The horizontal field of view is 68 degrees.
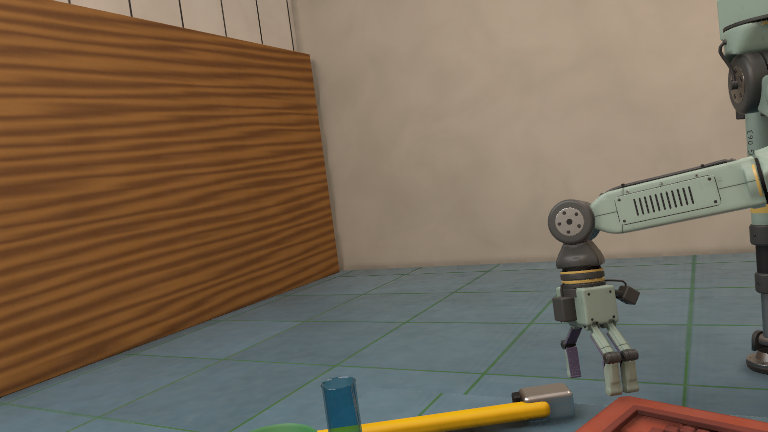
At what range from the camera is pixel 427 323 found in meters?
2.00

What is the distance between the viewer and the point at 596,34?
8.698 ft

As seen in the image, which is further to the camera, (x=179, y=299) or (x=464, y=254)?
(x=464, y=254)

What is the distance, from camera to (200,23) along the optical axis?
2.80 metres

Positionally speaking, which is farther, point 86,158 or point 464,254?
point 464,254

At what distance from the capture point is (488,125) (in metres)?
2.95

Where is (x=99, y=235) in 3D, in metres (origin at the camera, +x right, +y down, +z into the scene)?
(-1.048, 0.072, 2.114)

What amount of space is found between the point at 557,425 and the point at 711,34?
83.65 inches

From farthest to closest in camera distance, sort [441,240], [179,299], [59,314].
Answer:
[441,240], [179,299], [59,314]

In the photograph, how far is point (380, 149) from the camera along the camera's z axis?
128.78 inches

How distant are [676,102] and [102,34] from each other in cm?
239.6

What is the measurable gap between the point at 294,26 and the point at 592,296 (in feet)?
9.95

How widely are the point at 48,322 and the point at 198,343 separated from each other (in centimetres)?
49.9

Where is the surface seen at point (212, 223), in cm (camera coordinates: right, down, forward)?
(-77.6, 3.4, 259.8)

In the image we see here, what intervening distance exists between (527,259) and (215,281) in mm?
1535

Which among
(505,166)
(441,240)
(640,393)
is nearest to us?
(640,393)

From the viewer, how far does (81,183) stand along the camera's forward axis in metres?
2.07

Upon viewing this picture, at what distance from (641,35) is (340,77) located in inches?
63.21

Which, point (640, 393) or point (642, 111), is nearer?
point (640, 393)

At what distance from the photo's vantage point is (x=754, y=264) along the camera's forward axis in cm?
223.3

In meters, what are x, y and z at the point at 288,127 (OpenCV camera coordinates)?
(-0.521, -0.483, 3.133)

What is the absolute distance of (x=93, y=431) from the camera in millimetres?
1400

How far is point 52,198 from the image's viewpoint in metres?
1.97
